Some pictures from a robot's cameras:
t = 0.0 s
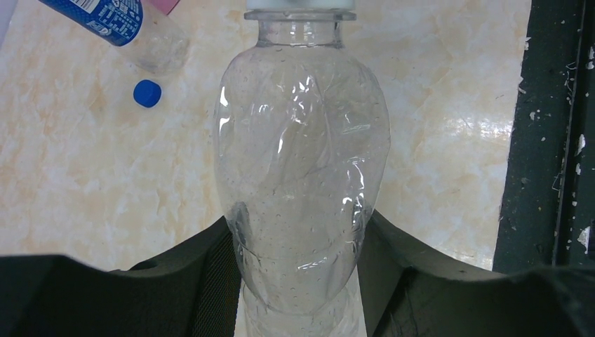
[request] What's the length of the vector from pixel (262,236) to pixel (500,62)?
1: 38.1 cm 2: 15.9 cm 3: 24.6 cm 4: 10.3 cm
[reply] 3
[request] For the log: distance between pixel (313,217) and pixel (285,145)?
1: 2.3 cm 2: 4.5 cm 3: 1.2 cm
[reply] 1
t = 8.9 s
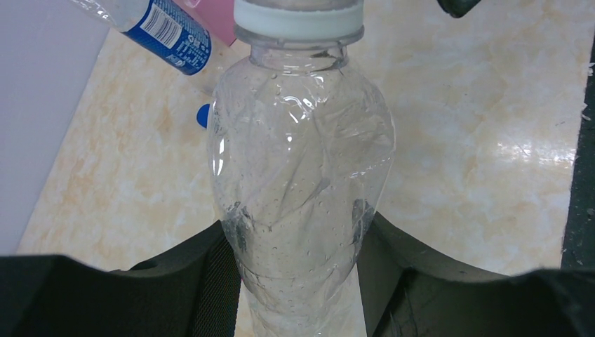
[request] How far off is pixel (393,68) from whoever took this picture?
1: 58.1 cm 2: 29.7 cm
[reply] 2
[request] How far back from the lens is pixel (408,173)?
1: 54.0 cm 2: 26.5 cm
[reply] 2
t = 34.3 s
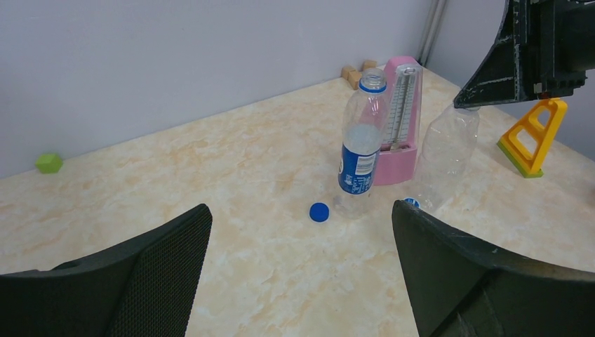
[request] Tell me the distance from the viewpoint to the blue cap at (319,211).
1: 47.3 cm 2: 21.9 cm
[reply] 1
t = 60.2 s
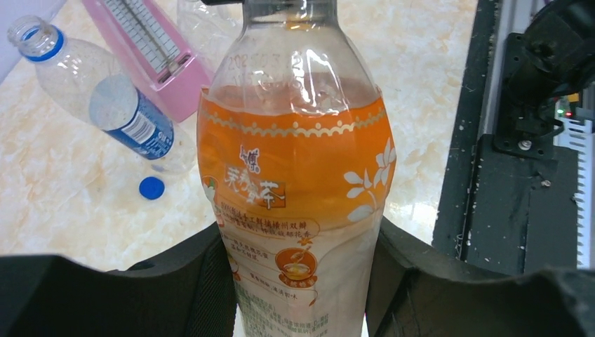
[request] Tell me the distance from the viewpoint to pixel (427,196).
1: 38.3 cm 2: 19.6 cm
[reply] 1
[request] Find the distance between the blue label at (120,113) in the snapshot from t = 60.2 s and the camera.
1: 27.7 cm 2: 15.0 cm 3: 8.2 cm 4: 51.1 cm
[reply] 1
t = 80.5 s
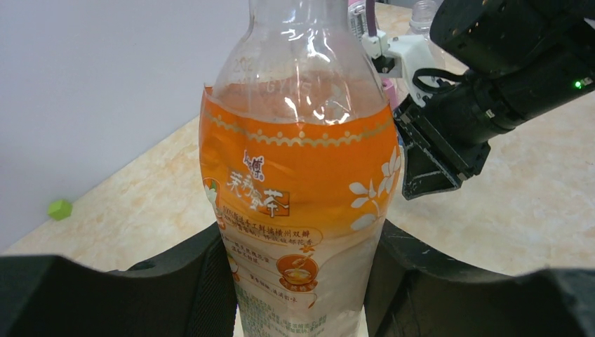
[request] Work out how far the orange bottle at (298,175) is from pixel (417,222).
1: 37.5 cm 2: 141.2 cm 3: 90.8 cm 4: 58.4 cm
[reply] 1
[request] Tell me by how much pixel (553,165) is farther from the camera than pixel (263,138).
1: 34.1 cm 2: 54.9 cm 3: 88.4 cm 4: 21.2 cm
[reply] 1
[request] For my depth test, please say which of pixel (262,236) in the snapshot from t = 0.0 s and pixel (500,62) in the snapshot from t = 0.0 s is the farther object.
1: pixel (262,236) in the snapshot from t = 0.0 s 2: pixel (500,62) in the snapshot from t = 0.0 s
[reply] 2
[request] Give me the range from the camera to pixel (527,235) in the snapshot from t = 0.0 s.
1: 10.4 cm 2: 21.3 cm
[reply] 2
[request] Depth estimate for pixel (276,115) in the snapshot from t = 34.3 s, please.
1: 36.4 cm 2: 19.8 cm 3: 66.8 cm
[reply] 3
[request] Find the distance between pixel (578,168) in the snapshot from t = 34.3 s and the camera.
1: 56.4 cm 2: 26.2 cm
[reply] 1
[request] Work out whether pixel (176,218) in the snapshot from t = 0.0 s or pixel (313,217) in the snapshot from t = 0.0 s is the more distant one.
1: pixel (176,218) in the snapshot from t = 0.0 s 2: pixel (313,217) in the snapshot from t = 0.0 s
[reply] 1
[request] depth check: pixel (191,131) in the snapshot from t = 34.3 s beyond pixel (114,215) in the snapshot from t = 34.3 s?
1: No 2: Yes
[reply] 2
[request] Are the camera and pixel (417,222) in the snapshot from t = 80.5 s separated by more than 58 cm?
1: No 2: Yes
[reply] 1
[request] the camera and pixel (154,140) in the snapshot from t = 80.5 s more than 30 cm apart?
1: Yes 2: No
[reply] 1
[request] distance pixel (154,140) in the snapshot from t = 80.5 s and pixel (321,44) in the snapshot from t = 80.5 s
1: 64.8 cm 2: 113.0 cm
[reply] 1
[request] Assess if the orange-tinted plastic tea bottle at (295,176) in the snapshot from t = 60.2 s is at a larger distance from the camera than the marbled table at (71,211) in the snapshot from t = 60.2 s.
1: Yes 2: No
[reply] 2
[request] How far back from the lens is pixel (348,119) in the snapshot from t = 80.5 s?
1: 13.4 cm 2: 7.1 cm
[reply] 2
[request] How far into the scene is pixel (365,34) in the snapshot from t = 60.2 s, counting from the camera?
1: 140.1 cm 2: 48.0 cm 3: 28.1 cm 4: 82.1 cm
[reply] 2
